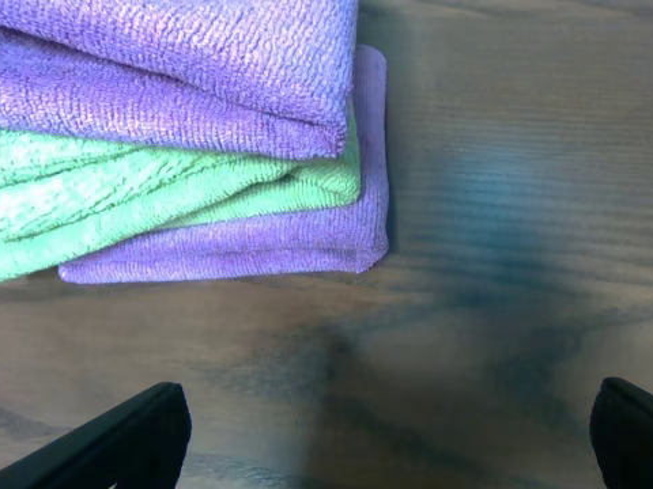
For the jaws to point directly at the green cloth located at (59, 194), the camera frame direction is up.
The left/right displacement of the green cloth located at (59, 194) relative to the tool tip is 110 mm left.
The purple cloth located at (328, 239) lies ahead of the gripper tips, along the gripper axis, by 89 mm.
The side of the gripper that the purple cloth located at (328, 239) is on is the left.
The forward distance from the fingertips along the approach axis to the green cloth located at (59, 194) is 72 mm.
